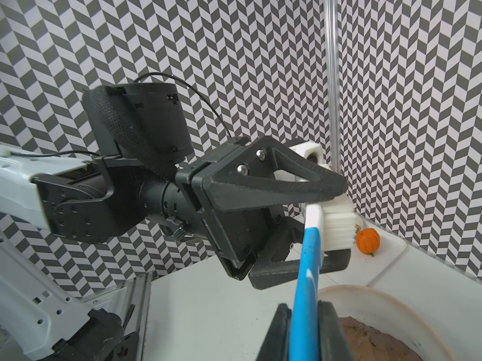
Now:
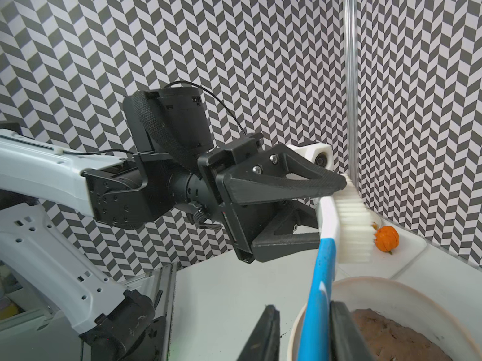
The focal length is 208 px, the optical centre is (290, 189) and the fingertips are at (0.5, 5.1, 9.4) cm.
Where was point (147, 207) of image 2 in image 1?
[114, 220]
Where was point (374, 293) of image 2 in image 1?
[354, 301]
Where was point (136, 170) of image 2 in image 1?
[100, 176]
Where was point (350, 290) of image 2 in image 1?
[331, 298]
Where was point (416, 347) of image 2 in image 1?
[395, 355]
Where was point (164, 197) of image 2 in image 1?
[134, 209]
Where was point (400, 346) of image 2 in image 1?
[379, 354]
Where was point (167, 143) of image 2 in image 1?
[136, 148]
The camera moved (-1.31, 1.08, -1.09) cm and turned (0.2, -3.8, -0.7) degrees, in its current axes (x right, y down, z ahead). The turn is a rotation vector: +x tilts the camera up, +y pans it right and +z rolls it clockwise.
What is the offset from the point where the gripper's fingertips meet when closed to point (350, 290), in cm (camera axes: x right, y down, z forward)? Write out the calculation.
In image 1: (331, 298)
Lens distortion: small
Without the rotation = (331, 298) rotated by (-0.2, 3.8, 0.7) degrees = (344, 301)
Shift in y = 301 - 290 = 11 px
Pixels from centre = 301 - 189 = 112 px
Depth = (focal length · move down - pixels from centre · move ahead) / shift = (208 · 1.08 - 112 · (-1.09)) / 11 = (224.64 - (-122.08)) / 11 = 346.72 / 11 = 31.5 cm
Right of the camera ≈ 9.0 cm
Down from the camera ≈ 14.2 cm
Offset = (right, down, depth) - fingertips = (9.0, 14.2, 31.5) - (0.5, 5.1, 9.4) = (8.5, 9.1, 22.1) cm
Would the fingertips close on that exact spot? no
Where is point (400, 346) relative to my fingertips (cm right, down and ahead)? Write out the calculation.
In image 1: (379, 354)
Lens distortion: small
Without the rotation = (379, 354) rotated by (-0.2, 3.8, 0.7) degrees = (394, 362)
Shift in y = 362 - 346 = 16 px
Pixels from centre = 362 - 189 = 173 px
Depth = (focal length · move down - pixels from centre · move ahead) / shift = (208 · 1.08 - 173 · (-1.09)) / 16 = (224.64 - (-188.57)) / 16 = 413.21 / 16 = 25.8 cm
Right of the camera ≈ 13.5 cm
Down from the camera ≈ 18.2 cm
Offset = (right, down, depth) - fingertips = (13.5, 18.2, 25.8) - (0.5, 5.1, 9.4) = (13.0, 13.1, 16.4) cm
Would the fingertips close on that exact spot? no
